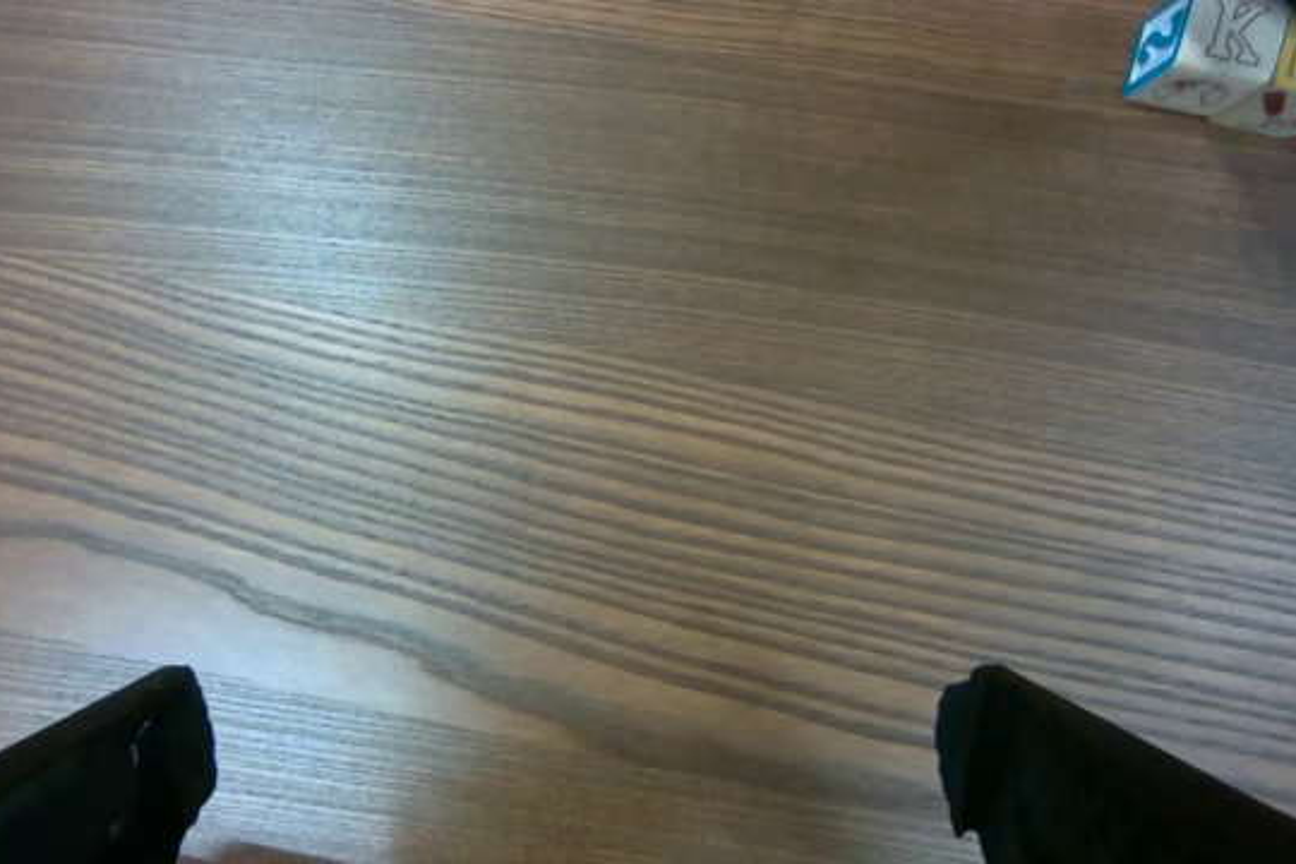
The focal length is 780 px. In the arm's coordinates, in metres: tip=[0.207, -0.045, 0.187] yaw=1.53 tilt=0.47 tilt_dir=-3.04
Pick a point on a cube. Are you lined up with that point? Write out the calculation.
Cube: pixel (1206, 44)
Where the gripper would land: (620, 529)
Gap right in the picture ~ 0.187 m
Gap up in the picture ~ 0.164 m
Picture right, in the arm's axes = (cos(yaw), sin(yaw)) = (cos(1.53), sin(1.53)) = (0.041, 0.999)
Picture up, in the arm's axes = (-sin(yaw), cos(yaw)) = (-0.999, 0.041)
Move = gap right * picture right + gap up * picture up = 0.187 * (0.041, 0.999) + 0.164 * (-0.999, 0.041) = (-0.156, 0.194) m
Target = tip + move = (0.207, -0.045) + (-0.156, 0.194) = (0.051, 0.149) m
Length of the move = sqrt((-0.156)**2 + 0.194**2) = 0.249 m
Lined up (within 0.02 m)? 0.249 >= 0.02, so no
